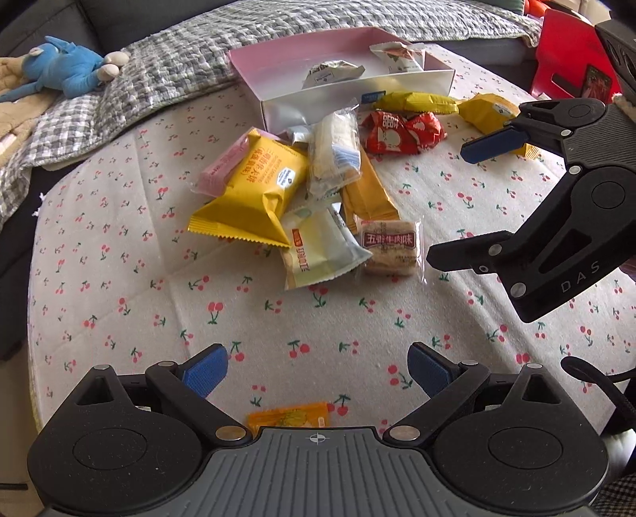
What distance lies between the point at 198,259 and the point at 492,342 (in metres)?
0.23

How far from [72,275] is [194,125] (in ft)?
0.78

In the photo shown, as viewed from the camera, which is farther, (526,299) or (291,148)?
(291,148)

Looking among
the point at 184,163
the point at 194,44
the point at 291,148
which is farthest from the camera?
the point at 194,44

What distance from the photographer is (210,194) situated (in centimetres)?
24.1

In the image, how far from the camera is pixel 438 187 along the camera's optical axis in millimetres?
239

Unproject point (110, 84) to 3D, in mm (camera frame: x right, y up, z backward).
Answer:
(-430, 394, -401)

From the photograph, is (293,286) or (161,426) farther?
(293,286)

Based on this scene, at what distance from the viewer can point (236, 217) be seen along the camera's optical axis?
199 mm

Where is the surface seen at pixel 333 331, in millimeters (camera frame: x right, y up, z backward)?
(10, -37, -195)

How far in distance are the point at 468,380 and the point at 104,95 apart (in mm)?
679

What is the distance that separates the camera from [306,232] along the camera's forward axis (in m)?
0.22

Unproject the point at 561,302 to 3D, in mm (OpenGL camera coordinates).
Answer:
(94, -10, -86)

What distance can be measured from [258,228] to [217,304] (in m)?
0.06

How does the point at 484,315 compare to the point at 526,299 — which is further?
the point at 484,315

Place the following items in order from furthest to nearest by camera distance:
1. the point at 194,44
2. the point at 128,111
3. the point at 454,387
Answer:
the point at 194,44
the point at 128,111
the point at 454,387

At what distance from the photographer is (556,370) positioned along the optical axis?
15.4cm

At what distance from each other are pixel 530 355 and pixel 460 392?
0.14 metres

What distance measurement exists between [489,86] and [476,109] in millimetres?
166

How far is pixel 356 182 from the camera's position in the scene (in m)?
0.23

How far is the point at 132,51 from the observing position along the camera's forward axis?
0.47 metres

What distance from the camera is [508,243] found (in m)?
0.11

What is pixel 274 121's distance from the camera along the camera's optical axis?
27.0cm
